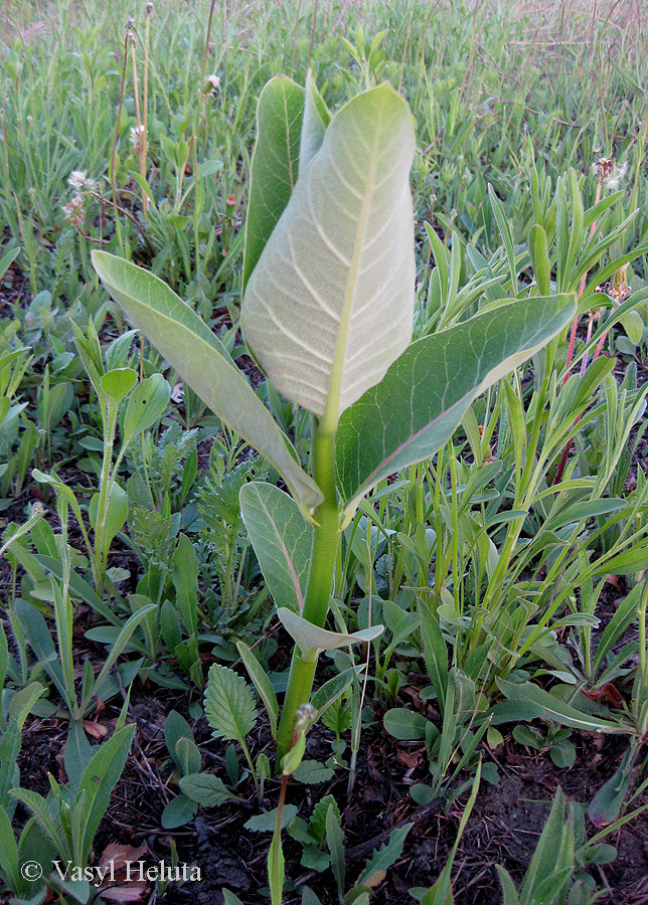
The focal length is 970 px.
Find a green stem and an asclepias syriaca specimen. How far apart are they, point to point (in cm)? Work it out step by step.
Green stem: at (316, 582), depth ≈ 41.8 cm
Asclepias syriaca specimen: at (329, 342), depth ≈ 33.9 cm
Difference across the image ≈ 9.5 cm
Depth difference = 41.8 - 33.9 = 7.9 cm
Distance = sqrt(difference across the image^2 + depth difference^2) = sqrt(9.5^2 + 7.9^2) = 12.4 cm
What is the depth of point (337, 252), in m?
0.314
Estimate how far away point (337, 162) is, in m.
0.297
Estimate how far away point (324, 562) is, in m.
0.414
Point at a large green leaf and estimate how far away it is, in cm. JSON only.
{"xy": [341, 262], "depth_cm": 31.7}
